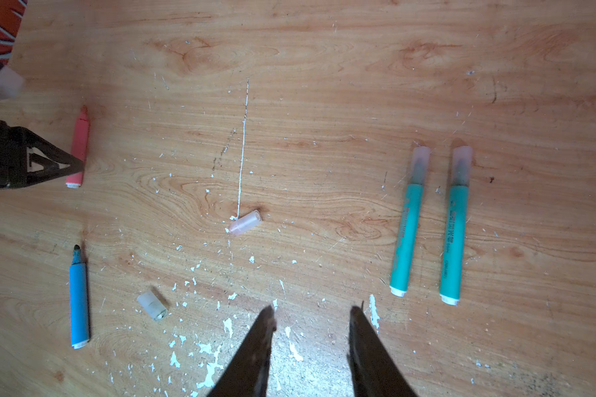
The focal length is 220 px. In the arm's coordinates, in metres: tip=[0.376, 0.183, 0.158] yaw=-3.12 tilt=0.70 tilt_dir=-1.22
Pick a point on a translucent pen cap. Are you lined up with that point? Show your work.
Translucent pen cap: pixel (241, 225)
Spot straight below the gripper: (344, 271)
Error right in the picture ~ -0.111 m
Error up in the picture ~ 0.045 m
Picture right, in the arm's axes = (cos(yaw), sin(yaw)) = (cos(-3.12), sin(-3.12)) = (-1.000, -0.022)
Picture up, in the arm's axes = (-sin(yaw), cos(yaw)) = (0.022, -1.000)
Move = error right * picture right + error up * picture up = -0.111 * (-1.000, -0.022) + 0.045 * (0.022, -1.000) = (0.112, -0.043) m
New position = tip + move = (0.376, 0.183) + (0.112, -0.043) = (0.488, 0.140) m
Distance to move = sqrt(0.112**2 + (-0.043)**2) = 0.120 m
Lined up (within 0.02 m)? 0.120 >= 0.02, so no
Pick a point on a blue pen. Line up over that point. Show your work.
Blue pen: pixel (80, 338)
Spot straight below the gripper: (344, 271)
Error right in the picture ~ -0.333 m
Error up in the picture ~ -0.085 m
Picture right, in the arm's axes = (cos(yaw), sin(yaw)) = (cos(-3.12), sin(-3.12)) = (-1.000, -0.022)
Picture up, in the arm's axes = (-sin(yaw), cos(yaw)) = (0.022, -1.000)
Move = error right * picture right + error up * picture up = -0.333 * (-1.000, -0.022) + (-0.085) * (0.022, -1.000) = (0.331, 0.092) m
New position = tip + move = (0.376, 0.183) + (0.331, 0.092) = (0.707, 0.275) m
Distance to move = sqrt(0.331**2 + 0.092**2) = 0.344 m
Lined up to begin with (within 0.02 m)? 0.344 >= 0.02, so no
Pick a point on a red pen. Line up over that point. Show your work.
Red pen: pixel (80, 135)
Spot straight below the gripper: (344, 271)
Error right in the picture ~ -0.394 m
Error up in the picture ~ 0.177 m
Picture right, in the arm's axes = (cos(yaw), sin(yaw)) = (cos(-3.12), sin(-3.12)) = (-1.000, -0.022)
Picture up, in the arm's axes = (-sin(yaw), cos(yaw)) = (0.022, -1.000)
Move = error right * picture right + error up * picture up = -0.394 * (-1.000, -0.022) + 0.177 * (0.022, -1.000) = (0.398, -0.168) m
New position = tip + move = (0.376, 0.183) + (0.398, -0.168) = (0.774, 0.015) m
Distance to move = sqrt(0.398**2 + (-0.168)**2) = 0.432 m
Lined up to begin with (within 0.02 m)? 0.432 >= 0.02, so no
